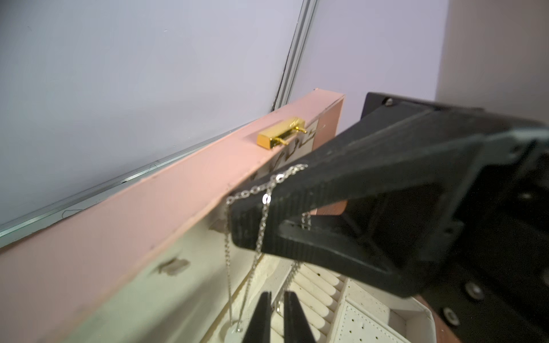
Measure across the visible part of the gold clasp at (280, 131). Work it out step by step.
Physical size ≈ 1.2 cm
Edge pixels: (276, 123), (286, 144)
Apparent size = √((286 − 276)² + (144 − 123)²) = 23 px
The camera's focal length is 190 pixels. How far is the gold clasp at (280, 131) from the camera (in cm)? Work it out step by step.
Depth = focal length × physical size / apparent size = 190 × 1.2 / 23 = 9.9 cm
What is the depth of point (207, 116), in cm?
44.3
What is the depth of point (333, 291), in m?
0.24
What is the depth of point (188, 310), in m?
0.10
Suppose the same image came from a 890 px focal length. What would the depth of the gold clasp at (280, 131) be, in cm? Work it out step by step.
Depth = focal length × physical size / apparent size = 890 × 1.2 / 23 = 46.4 cm
